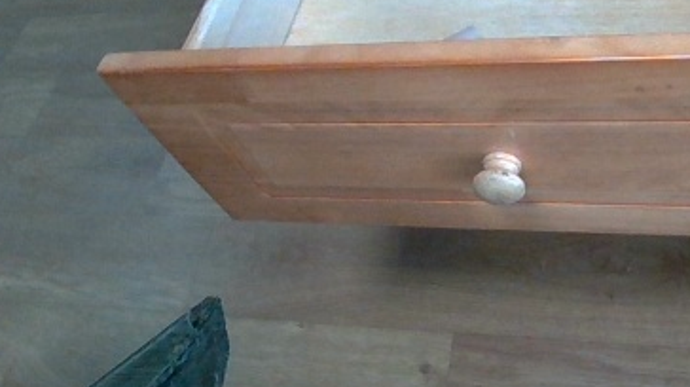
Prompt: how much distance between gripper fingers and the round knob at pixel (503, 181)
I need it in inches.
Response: 9.7

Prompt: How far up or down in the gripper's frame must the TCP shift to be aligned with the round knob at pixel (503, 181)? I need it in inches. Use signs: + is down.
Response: 4.6

